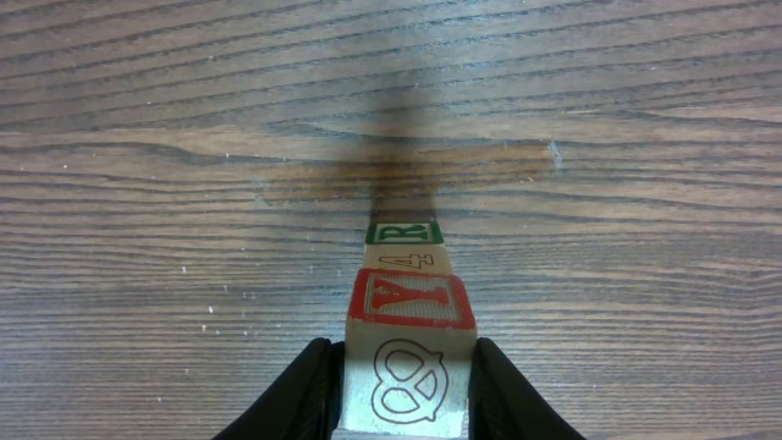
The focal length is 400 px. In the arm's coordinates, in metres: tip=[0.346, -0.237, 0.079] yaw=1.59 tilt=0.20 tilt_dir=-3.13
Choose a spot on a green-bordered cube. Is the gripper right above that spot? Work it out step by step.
Green-bordered cube: at (384, 232)
Spot straight below the gripper: (389, 361)
Offset right in the image ≈ -0.002 m
Offset up in the image ≈ 0.011 m
Image right, in the arm's axes = (cos(yaw), sin(yaw)) = (cos(1.59), sin(1.59)) = (-0.019, 1.000)
Image up, in the arm's axes = (-sin(yaw), cos(yaw)) = (-1.000, -0.019)
Move = offset right × image right + offset up × image up = -0.002 × (-0.019, 1.000) + 0.011 × (-1.000, -0.019) = (-0.011, -0.002) m
New position = tip + move = (0.346, -0.237) + (-0.011, -0.002) = (0.335, -0.239) m
Length of the move = √((-0.011)² + (-0.002)²) = 0.011 m
Lined up (within 0.02 m)? 0.011 < 0.02, so yes
